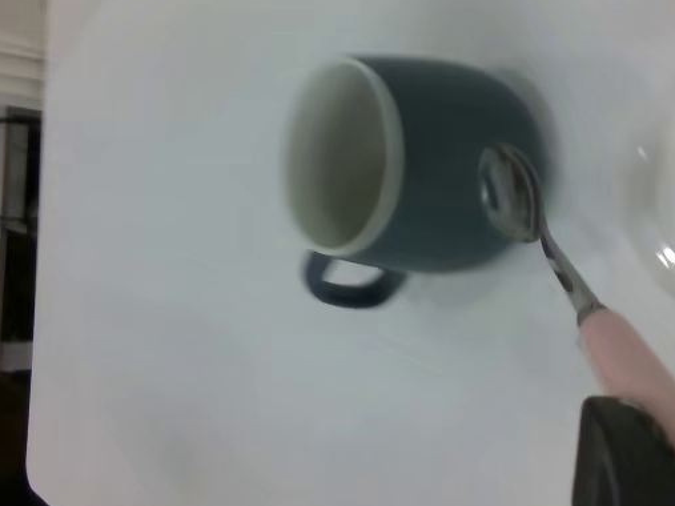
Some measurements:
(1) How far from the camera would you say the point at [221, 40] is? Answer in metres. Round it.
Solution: Approximately 0.56 m
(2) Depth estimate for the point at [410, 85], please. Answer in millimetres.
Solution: Approximately 302 mm
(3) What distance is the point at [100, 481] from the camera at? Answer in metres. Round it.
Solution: Approximately 0.70 m
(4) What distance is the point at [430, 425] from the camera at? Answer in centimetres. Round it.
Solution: Approximately 40 cm
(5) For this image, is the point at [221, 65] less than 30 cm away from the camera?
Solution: No
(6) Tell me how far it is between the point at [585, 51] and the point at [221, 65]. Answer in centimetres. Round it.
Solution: Approximately 29 cm
